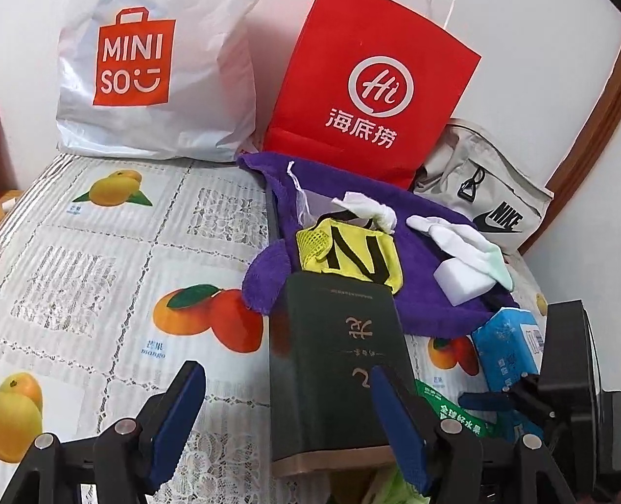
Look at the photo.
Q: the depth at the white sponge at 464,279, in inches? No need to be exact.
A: Approx. 13 inches
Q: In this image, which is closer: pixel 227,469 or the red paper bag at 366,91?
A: Pixel 227,469
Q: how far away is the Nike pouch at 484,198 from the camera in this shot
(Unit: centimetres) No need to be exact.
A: Approx. 45 centimetres
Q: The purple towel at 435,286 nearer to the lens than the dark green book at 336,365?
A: No
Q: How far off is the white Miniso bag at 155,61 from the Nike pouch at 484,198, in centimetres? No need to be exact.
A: Approx. 50 centimetres
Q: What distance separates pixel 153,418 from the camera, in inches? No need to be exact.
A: Approx. 3 inches
